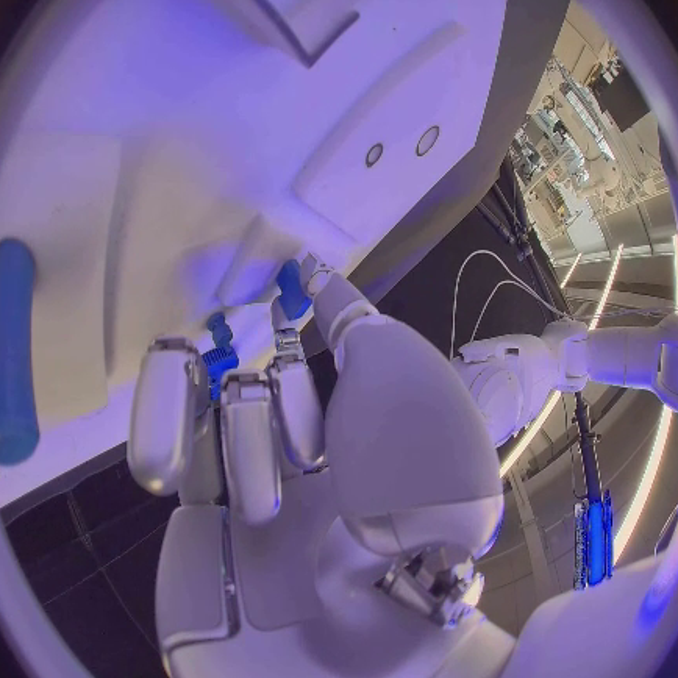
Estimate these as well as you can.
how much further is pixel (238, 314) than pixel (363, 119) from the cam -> 7.3 centimetres.
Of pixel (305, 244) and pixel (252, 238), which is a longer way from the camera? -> Pixel (305, 244).
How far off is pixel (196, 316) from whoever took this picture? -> 11.1 centimetres.
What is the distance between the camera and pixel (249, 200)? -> 8.1 centimetres.
